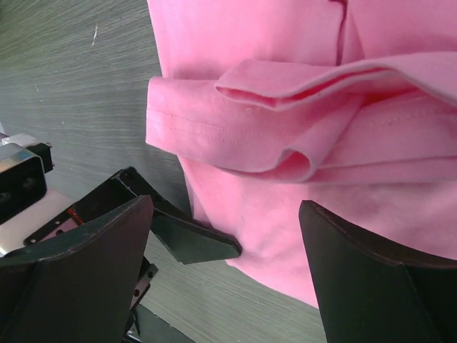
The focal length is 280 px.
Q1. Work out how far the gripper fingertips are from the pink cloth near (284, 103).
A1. Around 6.3 cm

